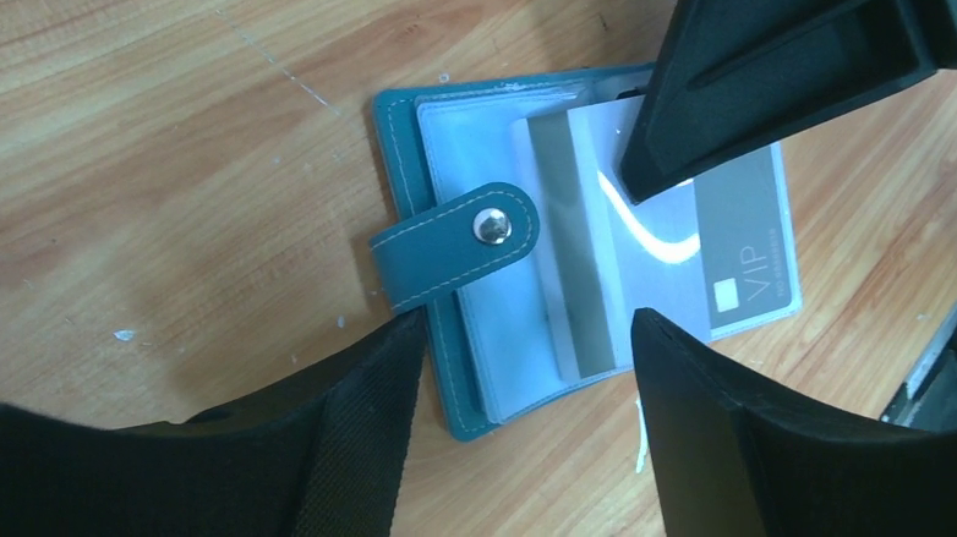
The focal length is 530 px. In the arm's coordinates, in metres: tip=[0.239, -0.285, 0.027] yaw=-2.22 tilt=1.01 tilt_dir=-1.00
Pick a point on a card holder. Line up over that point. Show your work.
Card holder: pixel (398, 182)
Spot straight below the gripper: (508, 311)
Offset right in the image ≈ -0.034 m
Offset up in the image ≈ 0.035 m
Image right, in the arm's axes = (cos(yaw), sin(yaw)) = (cos(-2.22), sin(-2.22)) = (-0.605, -0.797)
Image up, in the arm's axes = (-sin(yaw), cos(yaw)) = (0.797, -0.605)
Move = offset right × image right + offset up × image up = -0.034 × (-0.605, -0.797) + 0.035 × (0.797, -0.605) = (0.048, 0.006) m
Target = tip + move = (0.239, -0.285) + (0.048, 0.006) = (0.287, -0.279) m
Length of the move = √(0.048² + 0.006²) = 0.048 m
Already lined up (within 0.02 m)? 0.048 ≥ 0.02, so no
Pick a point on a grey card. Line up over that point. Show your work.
Grey card: pixel (747, 231)
Spot straight below the gripper: (508, 311)
Offset right in the image ≈ 0.087 m
Offset up in the image ≈ 0.028 m
Image right, in the arm's axes = (cos(yaw), sin(yaw)) = (cos(-2.22), sin(-2.22)) = (-0.605, -0.797)
Image up, in the arm's axes = (-sin(yaw), cos(yaw)) = (0.797, -0.605)
Move = offset right × image right + offset up × image up = 0.087 × (-0.605, -0.797) + 0.028 × (0.797, -0.605) = (-0.030, -0.086) m
Target = tip + move = (0.239, -0.285) + (-0.030, -0.086) = (0.209, -0.371) m
Length of the move = √((-0.030)² + (-0.086)²) = 0.091 m
Already lined up (within 0.02 m)? 0.091 ≥ 0.02, so no
